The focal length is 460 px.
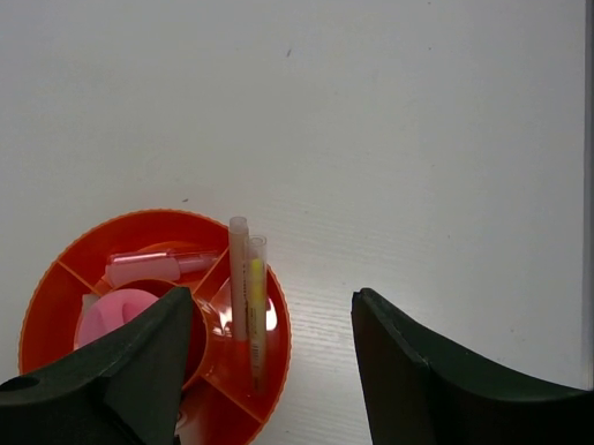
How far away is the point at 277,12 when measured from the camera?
42.0 centimetres

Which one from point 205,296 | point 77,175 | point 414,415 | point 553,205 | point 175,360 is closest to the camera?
point 414,415

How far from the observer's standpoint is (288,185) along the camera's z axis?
0.375 m

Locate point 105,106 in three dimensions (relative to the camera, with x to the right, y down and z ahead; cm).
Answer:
(-16.3, -9.9, 38.0)

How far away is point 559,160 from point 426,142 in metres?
0.119

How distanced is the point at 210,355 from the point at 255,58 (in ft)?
0.902

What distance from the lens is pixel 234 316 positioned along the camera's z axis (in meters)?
0.261

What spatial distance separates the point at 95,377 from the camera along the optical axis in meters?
0.074

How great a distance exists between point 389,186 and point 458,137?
0.079 m

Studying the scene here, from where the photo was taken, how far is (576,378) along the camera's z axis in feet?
1.154

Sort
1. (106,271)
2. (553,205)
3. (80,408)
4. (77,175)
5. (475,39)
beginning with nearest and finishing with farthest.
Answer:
(80,408), (106,271), (77,175), (553,205), (475,39)

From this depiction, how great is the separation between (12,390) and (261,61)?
0.378m

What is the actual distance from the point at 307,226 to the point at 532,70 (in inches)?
10.20

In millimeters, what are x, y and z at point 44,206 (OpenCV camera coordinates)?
(-201, -13, 352)

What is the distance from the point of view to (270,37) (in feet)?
1.351

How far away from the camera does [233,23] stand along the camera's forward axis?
41.2cm

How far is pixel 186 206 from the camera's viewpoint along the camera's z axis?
0.361 metres

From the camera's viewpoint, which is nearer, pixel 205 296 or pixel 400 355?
pixel 400 355

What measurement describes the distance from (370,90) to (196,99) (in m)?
0.153

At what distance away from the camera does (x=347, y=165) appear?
1.260 feet

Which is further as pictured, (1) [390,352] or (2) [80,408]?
(1) [390,352]

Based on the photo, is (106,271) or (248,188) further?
(248,188)

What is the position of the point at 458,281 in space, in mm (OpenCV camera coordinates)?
(128, 47, 365)
